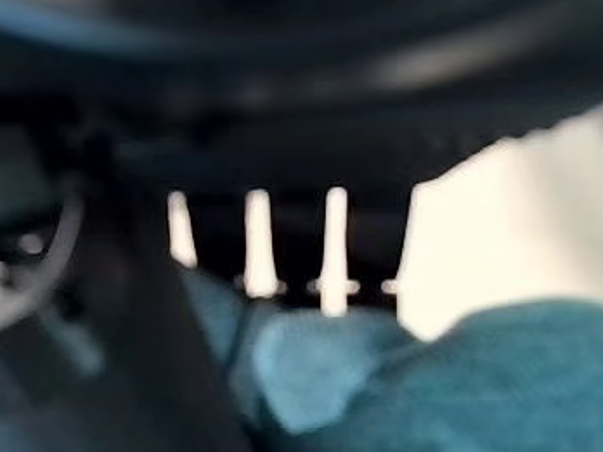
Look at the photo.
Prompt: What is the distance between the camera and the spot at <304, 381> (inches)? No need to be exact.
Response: 4 inches.

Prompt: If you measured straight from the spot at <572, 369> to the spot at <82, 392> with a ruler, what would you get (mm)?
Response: 93 millimetres.

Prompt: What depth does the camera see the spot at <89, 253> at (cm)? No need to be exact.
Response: 6 centimetres.

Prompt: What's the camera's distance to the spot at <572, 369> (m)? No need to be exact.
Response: 0.11 metres.

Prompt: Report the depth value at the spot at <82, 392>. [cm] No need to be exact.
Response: 7 centimetres.

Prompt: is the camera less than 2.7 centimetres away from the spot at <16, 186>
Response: Nope.

